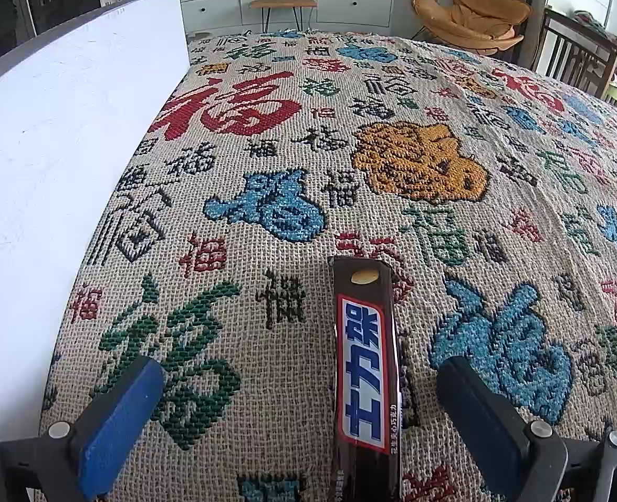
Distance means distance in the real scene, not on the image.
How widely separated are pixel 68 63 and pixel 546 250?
269 millimetres

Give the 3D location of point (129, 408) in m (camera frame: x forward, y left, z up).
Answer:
(0.076, 0.052, -0.045)

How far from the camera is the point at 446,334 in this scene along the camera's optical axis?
0.119 metres

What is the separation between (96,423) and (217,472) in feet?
0.146

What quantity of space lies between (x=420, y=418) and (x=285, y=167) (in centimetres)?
14.4

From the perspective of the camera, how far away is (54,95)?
9.8cm

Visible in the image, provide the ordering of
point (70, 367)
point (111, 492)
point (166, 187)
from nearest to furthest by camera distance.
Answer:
point (111, 492)
point (70, 367)
point (166, 187)

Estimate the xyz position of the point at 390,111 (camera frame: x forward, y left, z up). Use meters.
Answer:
(0.232, -0.065, 0.110)

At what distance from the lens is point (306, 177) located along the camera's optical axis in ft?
0.575

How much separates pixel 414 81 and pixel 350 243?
0.231m

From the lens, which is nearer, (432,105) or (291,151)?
(291,151)

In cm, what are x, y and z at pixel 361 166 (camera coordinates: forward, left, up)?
(18.2, -3.1, 4.9)

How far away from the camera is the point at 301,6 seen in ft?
6.119

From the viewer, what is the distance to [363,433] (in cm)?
8.0

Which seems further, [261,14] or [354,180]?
[261,14]

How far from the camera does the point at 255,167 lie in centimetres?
17.9

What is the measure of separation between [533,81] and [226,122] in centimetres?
47.7

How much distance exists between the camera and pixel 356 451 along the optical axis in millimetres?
77

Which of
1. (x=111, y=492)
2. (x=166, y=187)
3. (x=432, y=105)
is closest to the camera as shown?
(x=111, y=492)

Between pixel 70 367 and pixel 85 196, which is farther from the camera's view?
pixel 85 196

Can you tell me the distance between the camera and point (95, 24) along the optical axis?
4.52 inches

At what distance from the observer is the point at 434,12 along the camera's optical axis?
1.433 m

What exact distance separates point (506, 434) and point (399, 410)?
34 millimetres
